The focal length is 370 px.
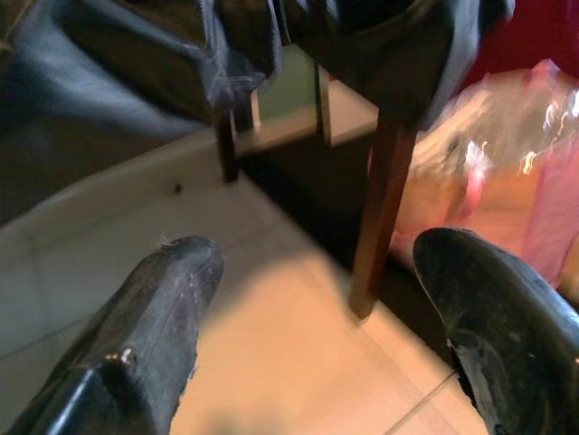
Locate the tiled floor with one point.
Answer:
(298,363)

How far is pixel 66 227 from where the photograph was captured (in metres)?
0.890

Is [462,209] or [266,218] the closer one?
[462,209]

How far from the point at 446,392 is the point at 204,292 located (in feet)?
2.197

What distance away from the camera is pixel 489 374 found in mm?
70

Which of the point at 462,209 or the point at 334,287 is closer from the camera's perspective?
the point at 462,209

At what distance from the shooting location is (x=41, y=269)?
0.819m

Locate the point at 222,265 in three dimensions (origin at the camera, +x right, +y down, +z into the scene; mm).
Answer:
(-19, 15, 105)

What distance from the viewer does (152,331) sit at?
2.43 inches

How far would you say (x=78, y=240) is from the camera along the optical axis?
0.860m

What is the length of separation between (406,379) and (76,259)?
29.07 inches

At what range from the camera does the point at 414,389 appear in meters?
0.626

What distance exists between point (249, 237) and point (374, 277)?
330 mm

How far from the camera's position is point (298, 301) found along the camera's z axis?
759mm

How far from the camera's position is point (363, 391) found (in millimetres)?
627

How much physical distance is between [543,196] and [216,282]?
0.526 meters

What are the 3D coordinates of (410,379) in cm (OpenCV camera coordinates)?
(21.2, 29.1, 63.8)

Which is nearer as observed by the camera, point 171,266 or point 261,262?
point 171,266
